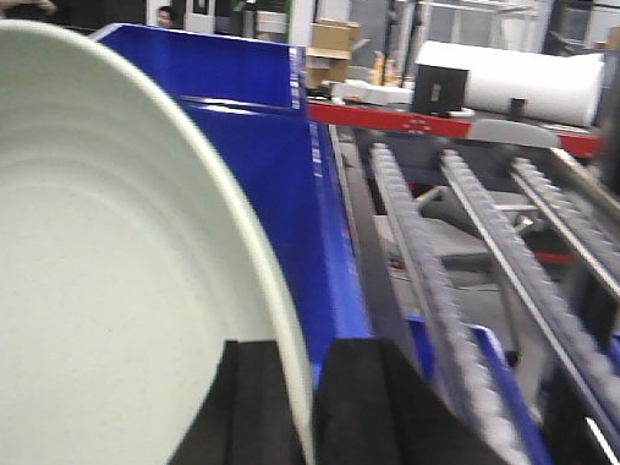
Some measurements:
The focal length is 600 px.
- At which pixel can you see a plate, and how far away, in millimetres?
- <65, 310>, 186mm
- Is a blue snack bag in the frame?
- no
